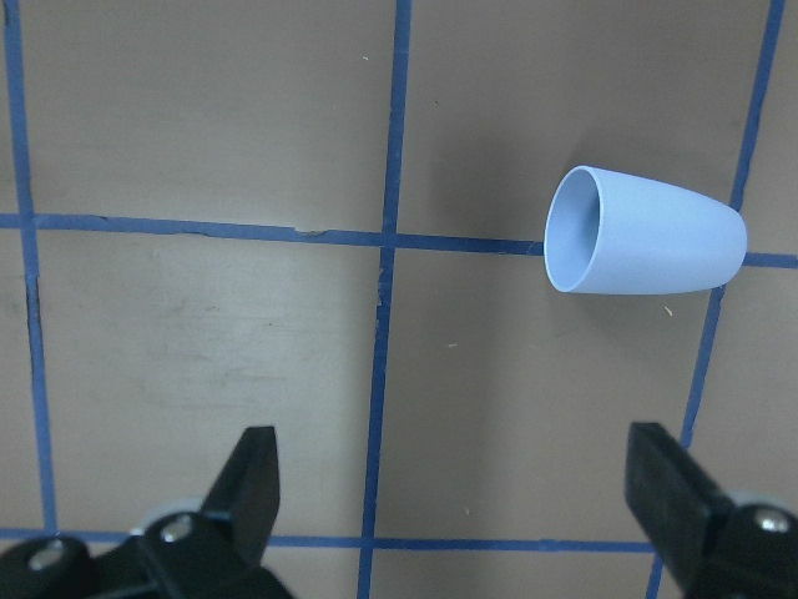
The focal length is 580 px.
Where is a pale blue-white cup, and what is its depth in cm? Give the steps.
Location: (625, 233)
Edges: (643, 294), (648, 179)
Size in the image = sqrt((648 - 643)**2 + (294 - 179)**2) = 115 px
Physical size ~ 6.9 cm
Depth = focal length * physical size / size in the image = 580 * 6.9 / 115 = 34.8 cm
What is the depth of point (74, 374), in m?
0.407
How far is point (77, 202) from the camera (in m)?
0.379
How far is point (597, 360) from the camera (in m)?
0.426
